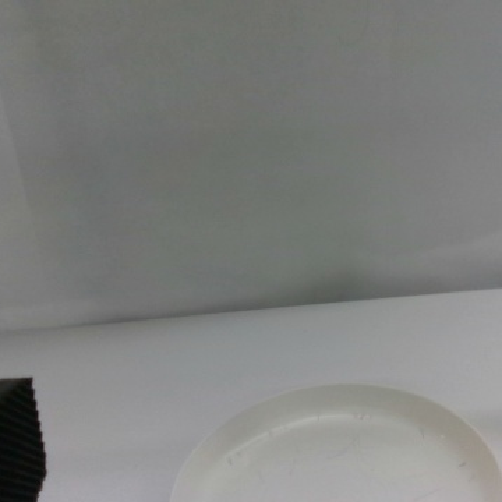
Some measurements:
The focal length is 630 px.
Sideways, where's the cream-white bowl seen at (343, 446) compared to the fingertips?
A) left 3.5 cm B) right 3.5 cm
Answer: B
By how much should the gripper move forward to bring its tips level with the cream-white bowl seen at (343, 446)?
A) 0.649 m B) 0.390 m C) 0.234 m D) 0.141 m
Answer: C
